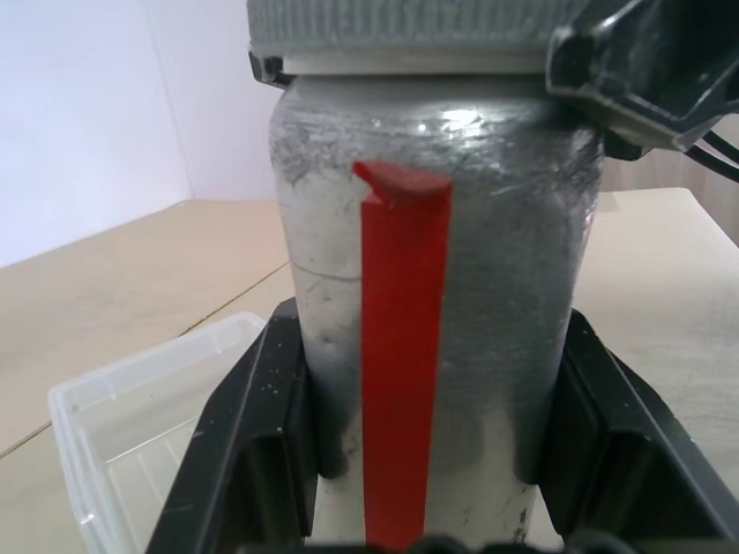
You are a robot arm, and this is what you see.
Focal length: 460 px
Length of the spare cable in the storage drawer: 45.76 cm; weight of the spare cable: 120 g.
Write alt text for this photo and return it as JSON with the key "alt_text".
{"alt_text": "Close-up of a silvery object with a vertical red strip between black gripper fingers, with a clear plastic container on a pale surface behind."}
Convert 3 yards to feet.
3 yards is equal to 9 feet.
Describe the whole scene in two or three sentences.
A silvery, scuffed object with a red strip down its front fills the middle of the view, with black gripper fingers on either side. Behind it, a clear plastic container sits on a light wood-toned surface. A plain pale wall is visible at the upper left.
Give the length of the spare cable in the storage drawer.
45.76 cm
For this image, determine the depth of the point at (306,88). Measure in centimetres. Digits only.
6.0
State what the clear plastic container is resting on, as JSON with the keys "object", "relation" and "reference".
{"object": "clear plastic container", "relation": "on", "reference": "light wood-toned surface"}
Is the box at (128,432) more than 54 cm from where the picture was taken? (Y/N)
N
